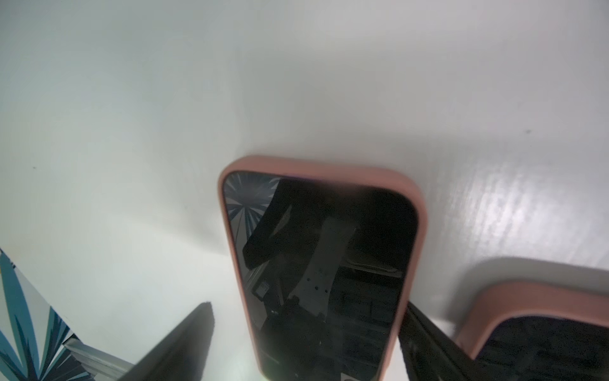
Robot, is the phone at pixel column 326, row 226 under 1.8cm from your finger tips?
no

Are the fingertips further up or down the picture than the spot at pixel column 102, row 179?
down

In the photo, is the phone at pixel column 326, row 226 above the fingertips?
yes

